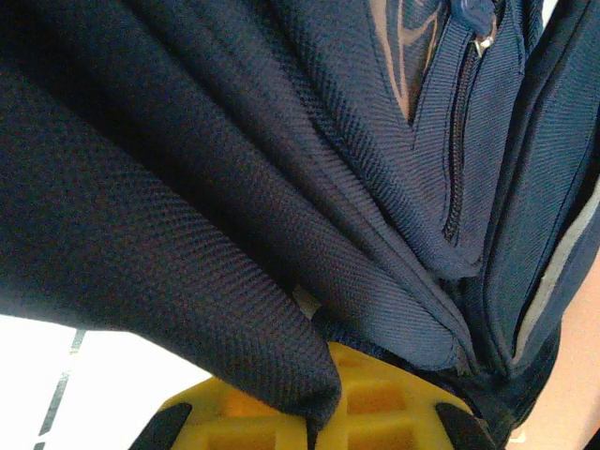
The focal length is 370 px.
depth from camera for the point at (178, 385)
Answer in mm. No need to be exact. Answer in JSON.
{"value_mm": 189}

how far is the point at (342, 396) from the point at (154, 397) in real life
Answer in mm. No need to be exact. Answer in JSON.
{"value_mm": 147}

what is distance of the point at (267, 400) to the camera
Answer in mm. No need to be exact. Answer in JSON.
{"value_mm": 66}

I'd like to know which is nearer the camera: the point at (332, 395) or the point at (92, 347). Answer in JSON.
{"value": "point at (332, 395)"}

